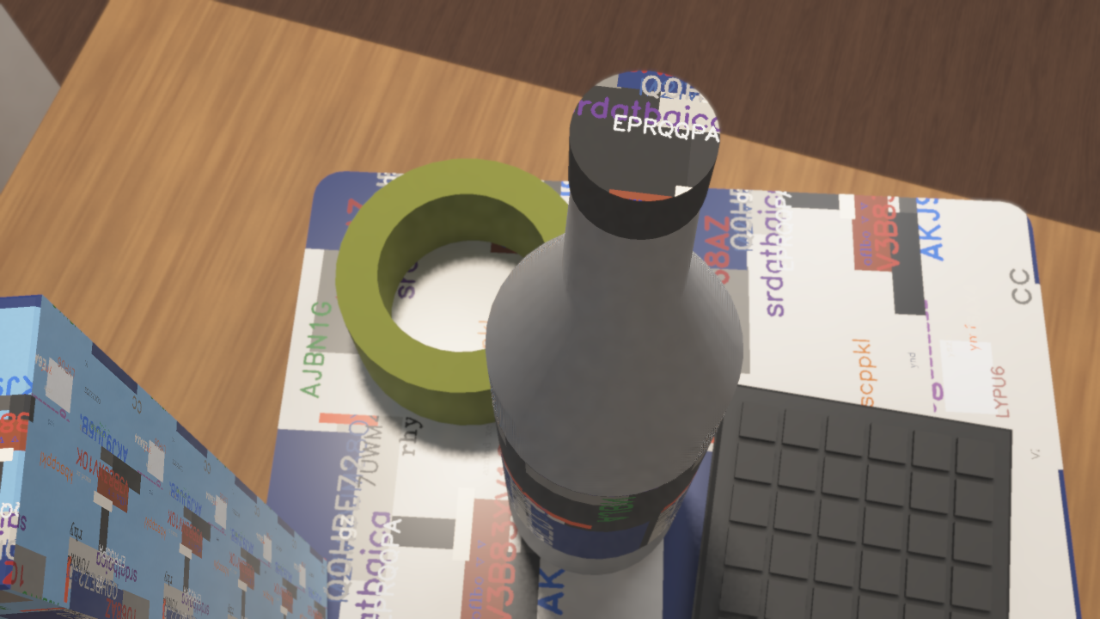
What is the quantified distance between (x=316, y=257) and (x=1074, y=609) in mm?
379

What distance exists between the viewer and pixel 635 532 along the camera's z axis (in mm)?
408

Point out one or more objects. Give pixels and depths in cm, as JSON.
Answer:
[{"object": "bottle", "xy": [615, 334], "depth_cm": 27.6}]

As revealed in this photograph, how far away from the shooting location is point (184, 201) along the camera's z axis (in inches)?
21.87

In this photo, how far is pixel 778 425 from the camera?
496mm

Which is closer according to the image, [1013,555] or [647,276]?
[647,276]

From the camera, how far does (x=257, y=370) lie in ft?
1.711

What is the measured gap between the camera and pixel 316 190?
55.7 centimetres

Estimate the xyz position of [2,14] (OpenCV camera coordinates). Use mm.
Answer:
(-349, -188, 708)

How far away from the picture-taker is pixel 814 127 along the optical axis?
5.462 feet

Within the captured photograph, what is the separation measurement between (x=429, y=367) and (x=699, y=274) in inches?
8.02

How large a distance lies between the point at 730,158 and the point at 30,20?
153.0 centimetres

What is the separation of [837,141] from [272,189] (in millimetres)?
1250

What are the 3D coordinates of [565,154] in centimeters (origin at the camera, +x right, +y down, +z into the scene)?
(0.8, -7.9, 56.6)

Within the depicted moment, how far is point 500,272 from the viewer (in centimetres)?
54.0

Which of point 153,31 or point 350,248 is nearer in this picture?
point 350,248

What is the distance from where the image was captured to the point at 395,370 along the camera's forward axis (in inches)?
18.50
